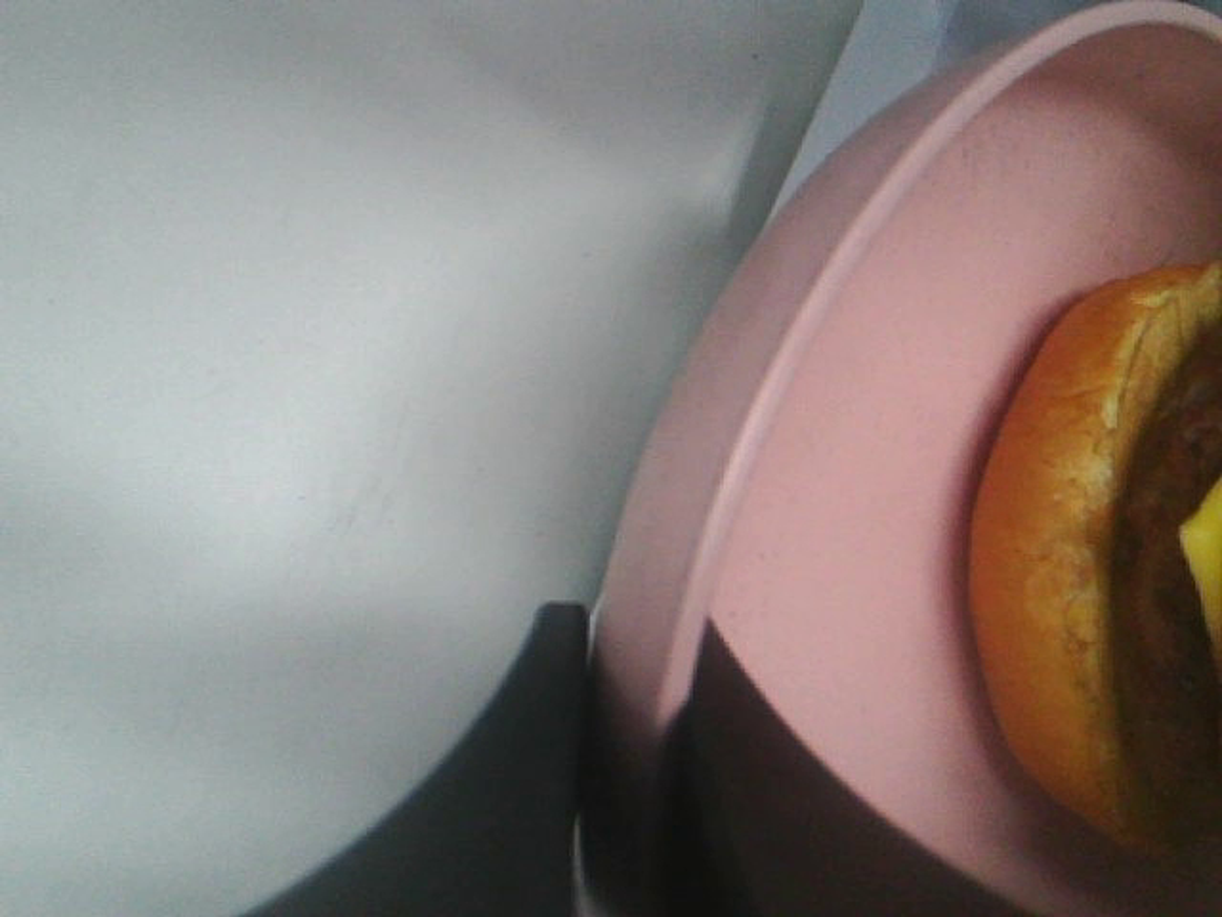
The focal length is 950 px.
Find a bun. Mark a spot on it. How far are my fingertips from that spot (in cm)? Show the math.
Where the fingertips would meet: pixel (613, 669), depth ≈ 12.0 cm
Bun: pixel (1070, 575), depth ≈ 13.7 cm
Ahead = object depth − fingertip depth = 13.7 − 12.0 = 1.7 cm
Right of the fingertips ≈ 6.5 cm
Down from the fingertips ≈ -0.9 cm
Straight-line distance = √(ahead² + right² + down²) = √(1.7² + 6.5² + (-0.9)²) = 6.8 cm
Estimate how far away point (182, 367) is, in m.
0.178
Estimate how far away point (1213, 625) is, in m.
0.127
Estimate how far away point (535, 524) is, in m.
0.228
